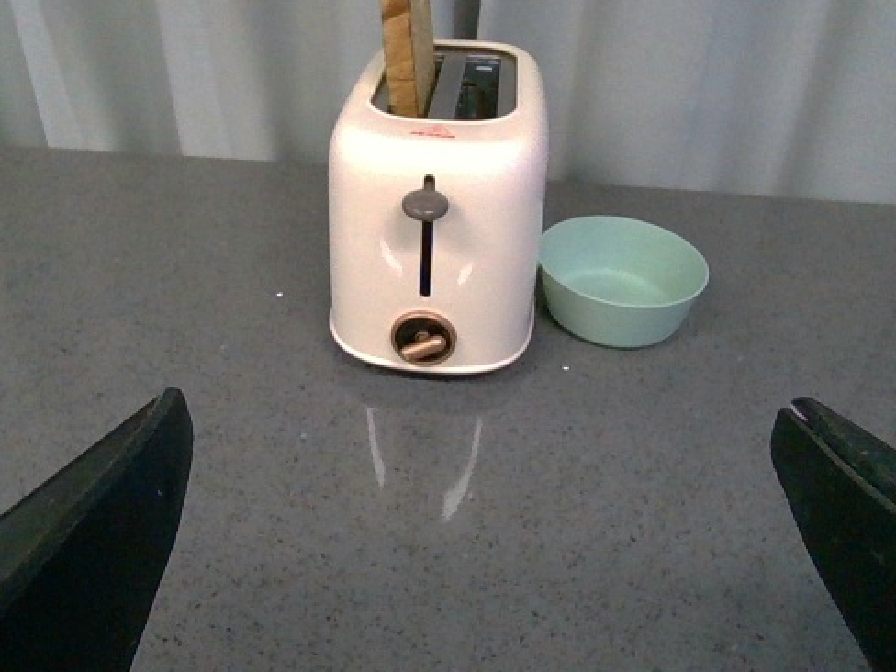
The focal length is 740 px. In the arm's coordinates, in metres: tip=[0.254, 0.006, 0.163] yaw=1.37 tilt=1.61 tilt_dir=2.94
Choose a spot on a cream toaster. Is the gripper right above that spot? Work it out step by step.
Cream toaster: pixel (437, 195)
Where the gripper would land: below the image
Gap right in the image ≈ 0.009 m
Gap up in the image ≈ 0.263 m
Image right, in the arm's axes = (cos(yaw), sin(yaw)) = (cos(1.37), sin(1.37)) = (0.199, 0.980)
Image up, in the arm's axes = (-sin(yaw), cos(yaw)) = (-0.980, 0.199)
Move = gap right * image right + gap up * image up = 0.009 * (0.199, 0.980) + 0.263 * (-0.980, 0.199) = (-0.256, 0.061) m
Goal = tip + move = (0.254, 0.006) + (-0.256, 0.061) = (-0.002, 0.067) m
Length of the move = sqrt((-0.256)^2 + 0.061^2) = 0.263 m
Lined up (within 0.02 m)? 0.263 >= 0.02, so no
